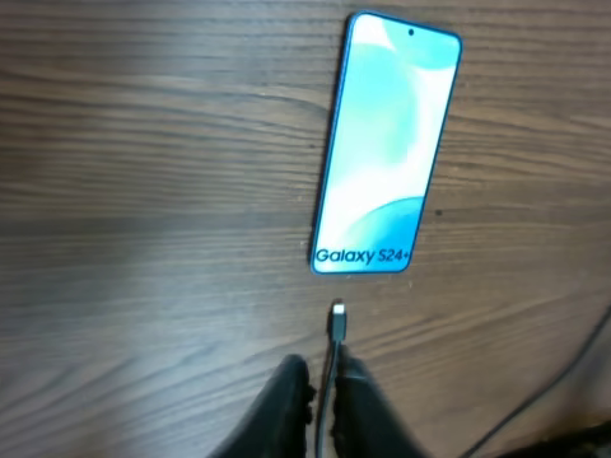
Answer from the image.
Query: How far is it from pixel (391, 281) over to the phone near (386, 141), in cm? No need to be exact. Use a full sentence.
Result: Pixel (391, 281) and the phone near (386, 141) are 11cm apart.
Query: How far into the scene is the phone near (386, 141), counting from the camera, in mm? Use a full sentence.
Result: Along the camera's viewing axis, the phone near (386, 141) is 249mm out.
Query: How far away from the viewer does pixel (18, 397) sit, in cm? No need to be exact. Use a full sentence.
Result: From the viewpoint of this photo, pixel (18, 397) is 24cm away.
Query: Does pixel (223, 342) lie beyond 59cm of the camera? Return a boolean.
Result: False
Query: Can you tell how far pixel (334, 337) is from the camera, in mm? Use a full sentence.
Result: The camera sees pixel (334, 337) at a depth of 299mm.
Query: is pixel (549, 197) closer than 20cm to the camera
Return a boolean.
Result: False
